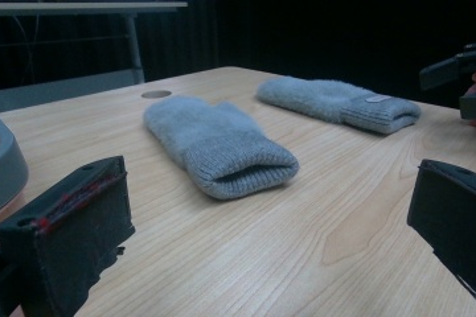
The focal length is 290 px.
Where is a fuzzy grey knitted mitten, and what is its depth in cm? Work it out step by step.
Pixel: (337, 102)
Edge pixels: (262, 83), (414, 122)
Apparent span = √((414 - 262)² + (122 - 83)²) = 157 px
True span ≈ 20.9 cm
Depth = focal length · true span / apparent span = 290 · 20.9 / 157 = 38.6 cm
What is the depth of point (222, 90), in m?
0.500
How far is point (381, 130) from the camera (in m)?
0.318
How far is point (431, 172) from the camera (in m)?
0.082
